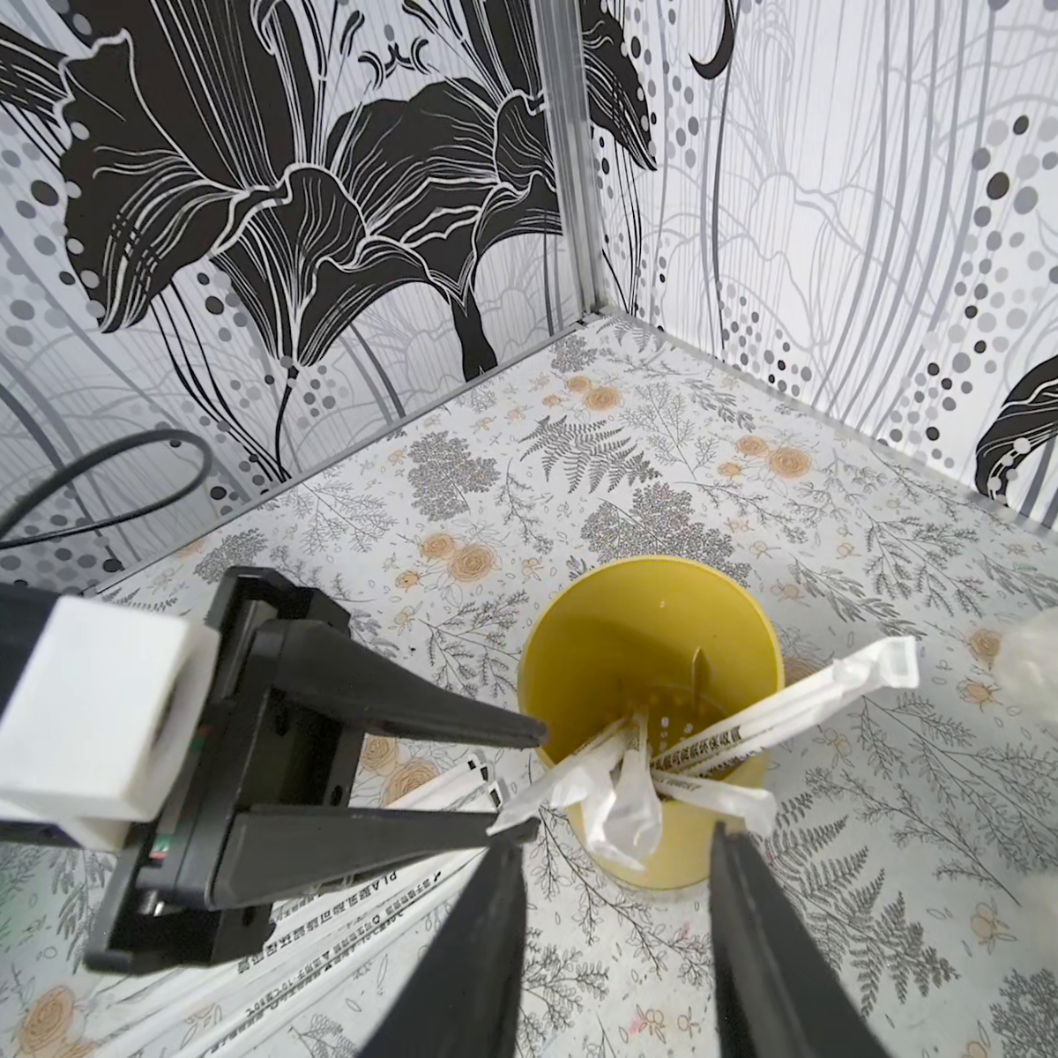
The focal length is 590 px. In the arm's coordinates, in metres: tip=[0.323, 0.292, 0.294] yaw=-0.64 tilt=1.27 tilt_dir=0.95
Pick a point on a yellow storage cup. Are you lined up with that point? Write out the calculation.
Yellow storage cup: at (642, 623)
Spot straight below the gripper: below the image
Error right in the image ≈ -0.002 m
Error up in the image ≈ 0.167 m
Image right, in the arm's axes = (cos(yaw), sin(yaw)) = (cos(-0.64), sin(-0.64)) = (0.802, -0.597)
Image up, in the arm's axes = (-sin(yaw), cos(yaw)) = (0.597, 0.802)
Move = error right × image right + error up × image up = -0.002 × (0.802, -0.597) + 0.167 × (0.597, 0.802) = (0.098, 0.135) m
Target = tip + move = (0.323, 0.292) + (0.098, 0.135) = (0.421, 0.427) m
Length of the move = √(0.098² + 0.135²) = 0.167 m
Lined up (within 0.02 m)? 0.167 ≥ 0.02, so no
